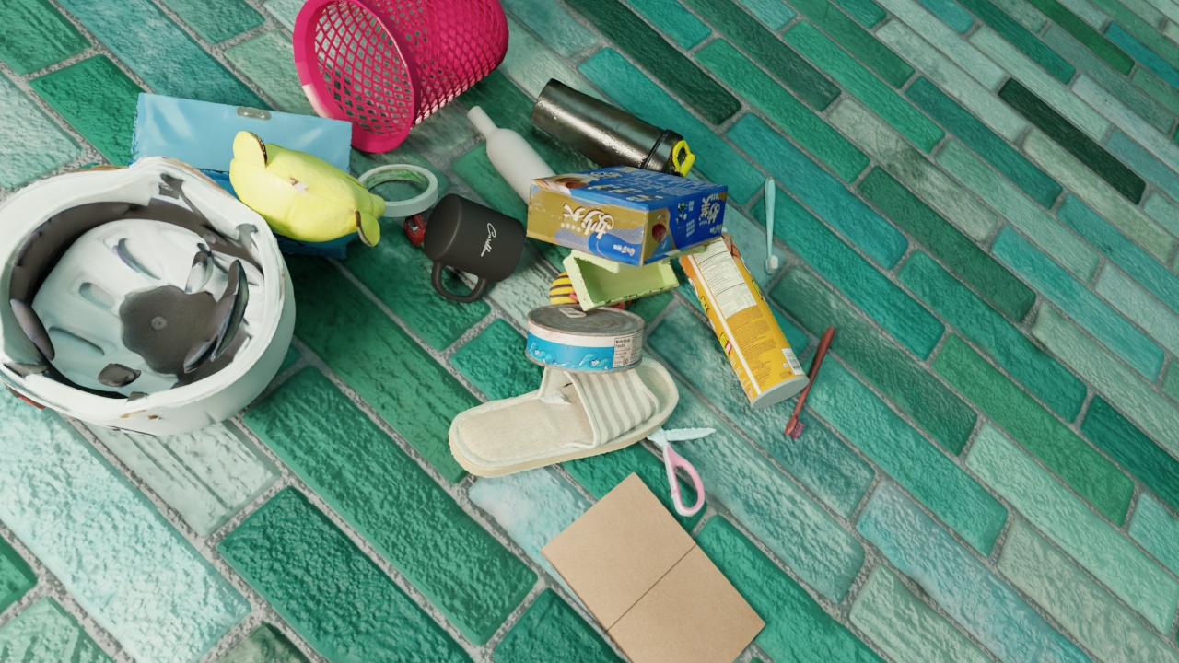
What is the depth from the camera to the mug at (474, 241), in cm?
96.0
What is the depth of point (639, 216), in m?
0.95
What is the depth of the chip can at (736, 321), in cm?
105.0
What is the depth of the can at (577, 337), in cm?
93.1
